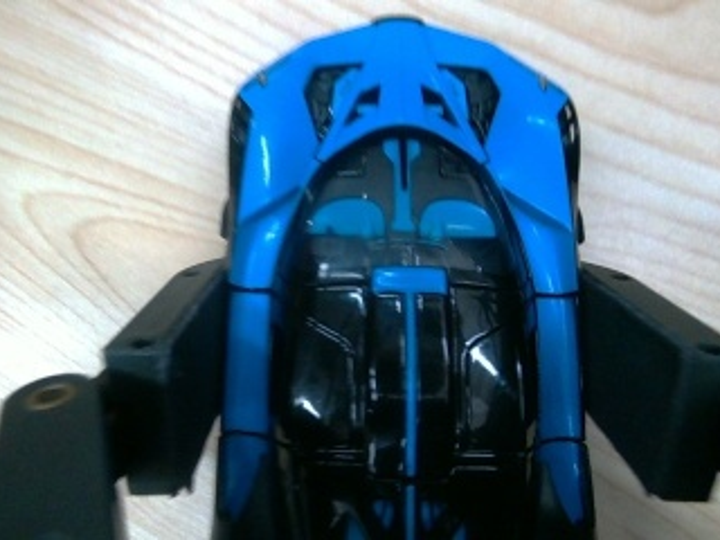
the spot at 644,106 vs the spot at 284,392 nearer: the spot at 284,392
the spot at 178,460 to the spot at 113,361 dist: 17 mm
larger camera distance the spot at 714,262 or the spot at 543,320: the spot at 714,262
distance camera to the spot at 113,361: 61 mm
